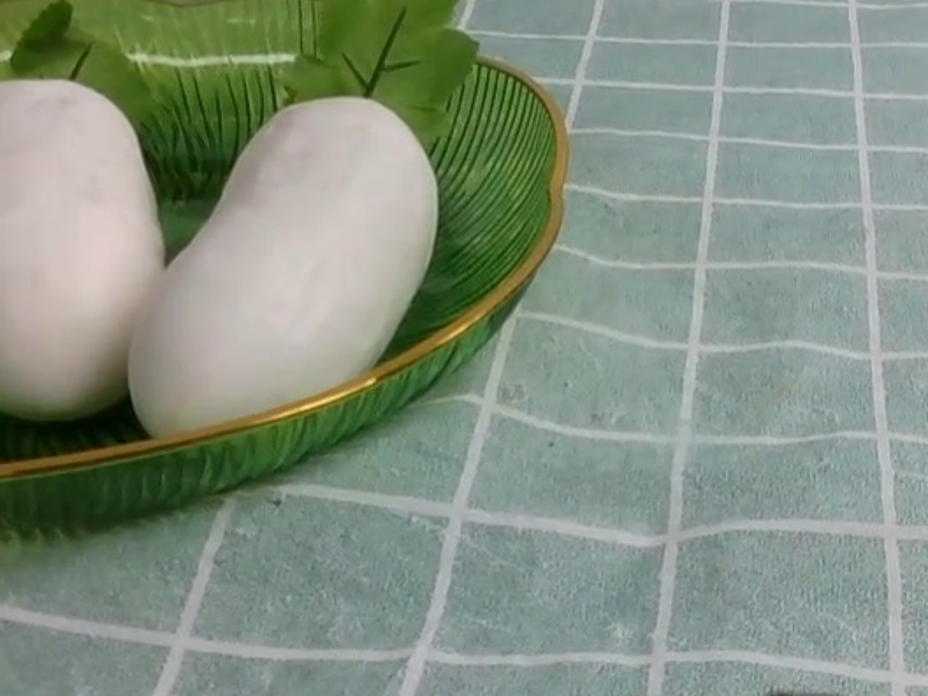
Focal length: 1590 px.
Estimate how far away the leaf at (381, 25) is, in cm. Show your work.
Actual span: about 4.6 cm
Endpoints: (323, 1), (471, 64)
Span in pixels = sqrt((471 - 323)^2 + (64 - 1)^2) = 161 px
Distance from the camera = focal length * actual span / span in pixels = 1590 * 4.6 / 161 = 45.4 cm
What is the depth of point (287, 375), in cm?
34.3
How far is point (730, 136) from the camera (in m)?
0.523
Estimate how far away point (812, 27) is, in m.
0.600
